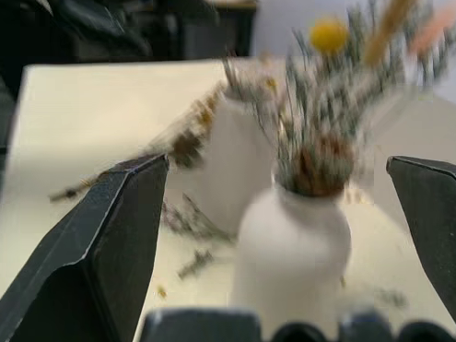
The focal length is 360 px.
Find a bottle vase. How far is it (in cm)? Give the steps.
Position in the image: (291, 259)
Opposite edges: (236, 255), (342, 275)
Apparent size = √((342 - 236)² + (275 - 255)²) = 108 px
Real size ≈ 7.2 cm
Depth = focal length × real size / apparent size = 360 × 7.2 / 108 = 24.0 cm
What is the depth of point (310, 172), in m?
0.206
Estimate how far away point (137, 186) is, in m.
0.079
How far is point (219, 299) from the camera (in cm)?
30.2
